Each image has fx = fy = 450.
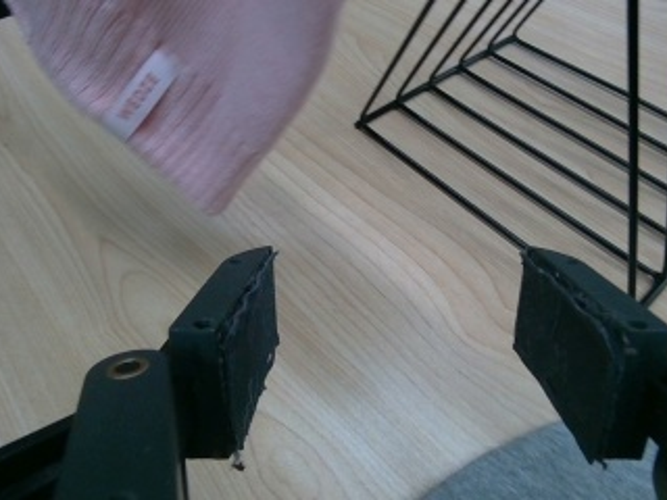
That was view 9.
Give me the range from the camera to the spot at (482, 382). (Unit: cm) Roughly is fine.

19

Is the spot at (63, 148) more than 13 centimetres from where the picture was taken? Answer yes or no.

Yes.

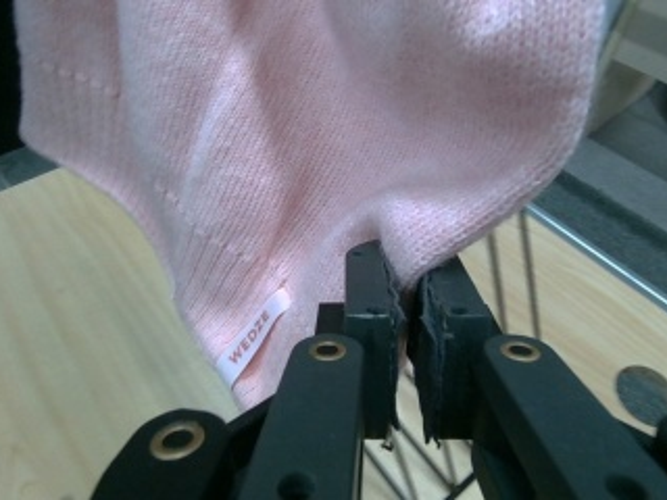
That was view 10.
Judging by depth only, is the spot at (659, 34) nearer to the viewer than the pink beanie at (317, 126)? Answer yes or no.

No.

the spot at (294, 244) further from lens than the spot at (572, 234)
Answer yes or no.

No.

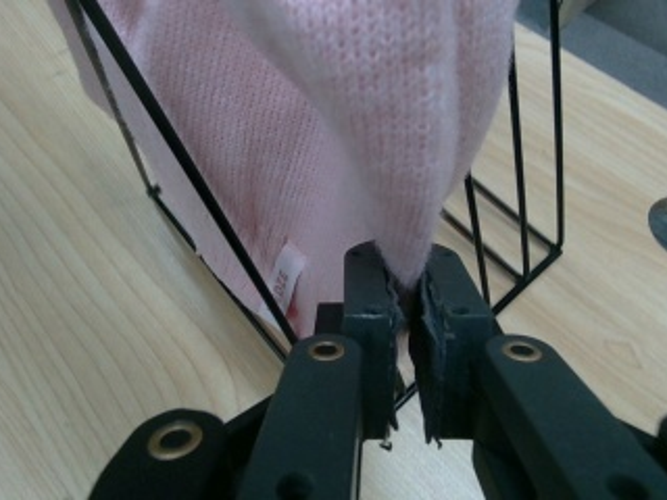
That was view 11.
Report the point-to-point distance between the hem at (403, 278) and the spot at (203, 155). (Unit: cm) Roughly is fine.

9

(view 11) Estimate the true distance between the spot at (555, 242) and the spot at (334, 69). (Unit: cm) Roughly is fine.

23

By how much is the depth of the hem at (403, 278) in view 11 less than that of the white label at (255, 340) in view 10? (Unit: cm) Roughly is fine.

8

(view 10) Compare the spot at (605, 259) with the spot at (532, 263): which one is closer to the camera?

spot at (532, 263)

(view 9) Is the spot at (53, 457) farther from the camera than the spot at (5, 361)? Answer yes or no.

No.

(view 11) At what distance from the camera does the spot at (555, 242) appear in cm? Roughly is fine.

26

